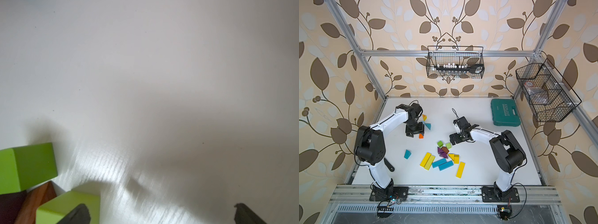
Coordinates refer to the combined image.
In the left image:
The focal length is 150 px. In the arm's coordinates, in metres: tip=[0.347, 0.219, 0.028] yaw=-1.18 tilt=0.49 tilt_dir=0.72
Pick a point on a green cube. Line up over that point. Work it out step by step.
Green cube: pixel (57, 202)
Going straight down, the gripper lands at: (162, 199)
Error right in the image: about -0.074 m
Error up in the image: about 0.000 m
Image right, in the arm's axes = (cos(yaw), sin(yaw)) = (cos(-1.18), sin(-1.18)) = (0.381, -0.925)
Image up, in the arm's axes = (-sin(yaw), cos(yaw)) = (0.925, 0.381)
Move = error right * image right + error up * image up = -0.074 * (0.381, -0.925) + 0.000 * (0.925, 0.381) = (-0.028, 0.068) m
Target = tip + move = (0.347, 0.219) + (-0.028, 0.068) = (0.319, 0.287) m
Distance to move = sqrt((-0.028)^2 + 0.068^2) = 0.074 m
Lined up to begin with (within 0.02 m)? 0.074 >= 0.02, so no
